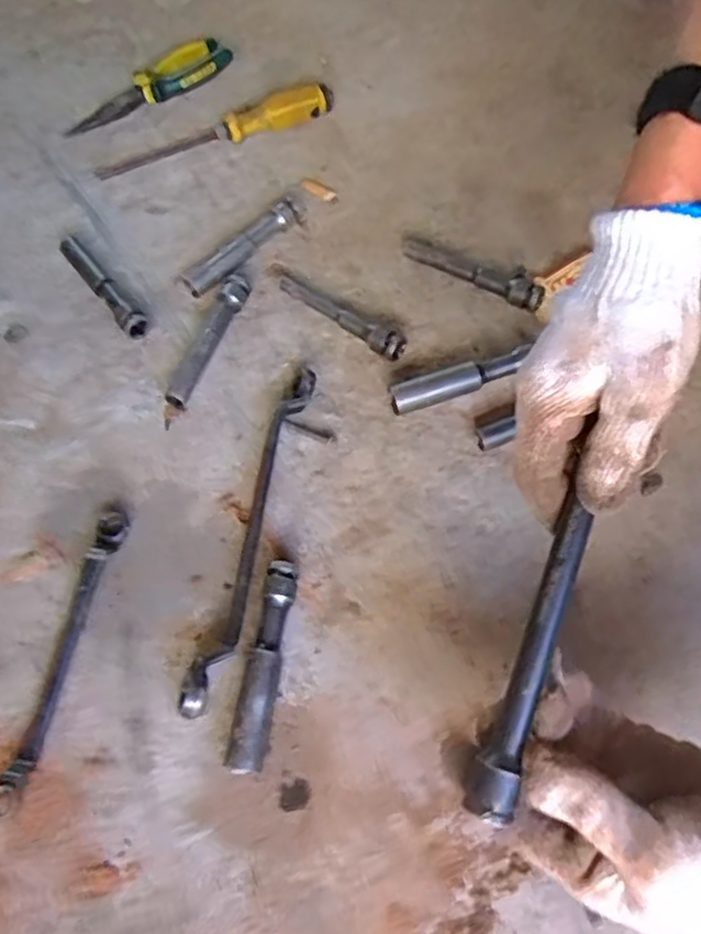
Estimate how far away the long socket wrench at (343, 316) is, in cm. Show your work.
Edge pixels: (277, 268), (404, 352)
True size across the view ≈ 12.7 cm
Size in the image = sqrt((404 - 277)^2 + (352 - 268)^2) = 152 px
Focal length ≈ 720 px
Distance from the camera = focal length * true size / size in the image = 720 * 12.7 / 152 = 60.2 cm
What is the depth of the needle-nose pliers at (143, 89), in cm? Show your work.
Edge pixels: (63, 133), (231, 49)
True size across the view ≈ 19.6 cm
Size in the image = sqrt((231 - 63)^2 + (133 - 49)^2) = 188 px
Distance from the camera = focal length * true size / size in the image = 720 * 19.6 / 188 = 75.1 cm
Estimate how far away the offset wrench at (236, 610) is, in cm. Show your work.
Edge pixels: (309, 367), (190, 719)
True size across the view ≈ 25.9 cm
Size in the image = sqrt((309 - 190)^2 + (719 - 367)^2) = 372 px
Distance from the camera = focal length * true size / size in the image = 720 * 25.9 / 372 = 50.1 cm
